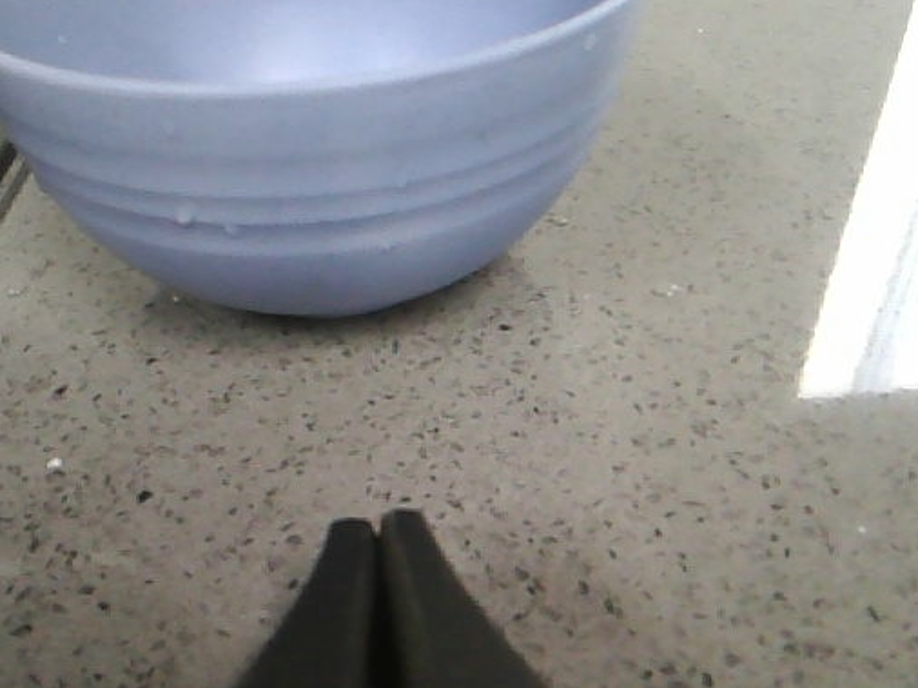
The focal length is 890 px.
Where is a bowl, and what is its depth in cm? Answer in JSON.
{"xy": [307, 124], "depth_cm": 14.6}
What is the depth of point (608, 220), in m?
0.251
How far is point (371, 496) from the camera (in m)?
0.173
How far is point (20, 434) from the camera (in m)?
0.191
